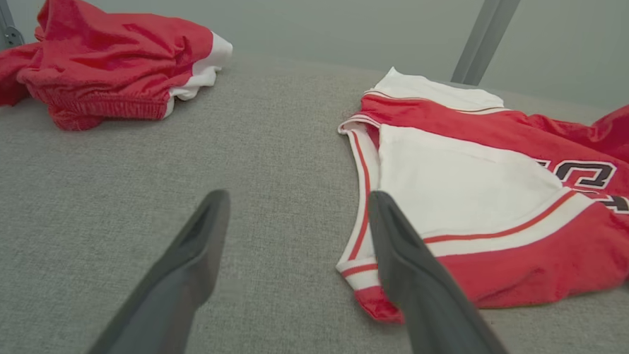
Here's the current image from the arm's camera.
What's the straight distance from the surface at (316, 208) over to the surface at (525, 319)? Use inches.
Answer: Just about 5 in.
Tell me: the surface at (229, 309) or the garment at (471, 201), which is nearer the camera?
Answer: The surface at (229, 309), by the look of it.
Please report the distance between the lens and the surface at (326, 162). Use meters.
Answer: Estimated at 0.27 m.
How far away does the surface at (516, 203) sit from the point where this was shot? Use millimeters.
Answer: Looks like 244 mm.
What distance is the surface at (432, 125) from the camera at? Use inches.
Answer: Looks like 13 in.
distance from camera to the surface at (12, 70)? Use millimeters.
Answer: The depth is 255 mm.
